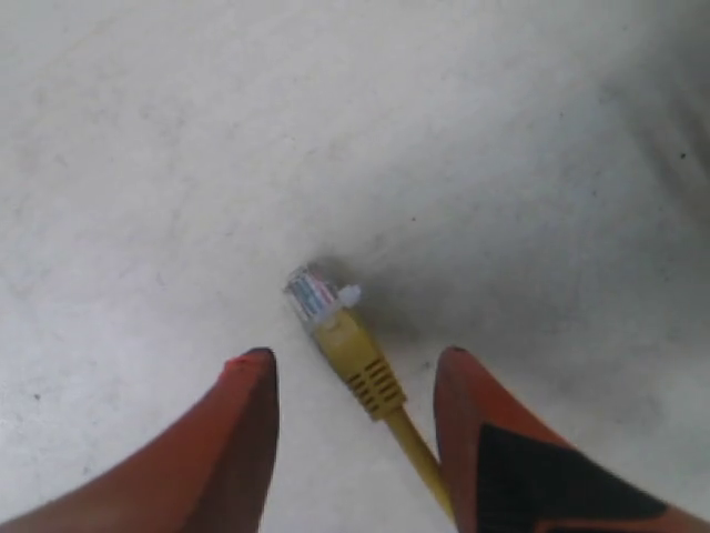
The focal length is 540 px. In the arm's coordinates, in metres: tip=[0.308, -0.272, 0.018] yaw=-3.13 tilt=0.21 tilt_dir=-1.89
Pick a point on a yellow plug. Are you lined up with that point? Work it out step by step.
Yellow plug: pixel (351, 350)
Spot straight below the gripper: (360, 387)
Error right in the image ≈ -0.002 m
Error up in the image ≈ 0.009 m
Image right, in the arm's axes = (cos(yaw), sin(yaw)) = (cos(-3.13), sin(-3.13)) = (-1.000, -0.012)
Image up, in the arm's axes = (-sin(yaw), cos(yaw)) = (0.012, -1.000)
Move = error right × image right + error up × image up = -0.002 × (-1.000, -0.012) + 0.009 × (0.012, -1.000) = (0.002, -0.009) m
Goal = tip + move = (0.308, -0.272) + (0.002, -0.009) = (0.310, -0.281) m
Distance to move = √(0.002² + (-0.009)²) = 0.009 m
Lined up (within 0.02 m)? 0.009 < 0.02, so yes
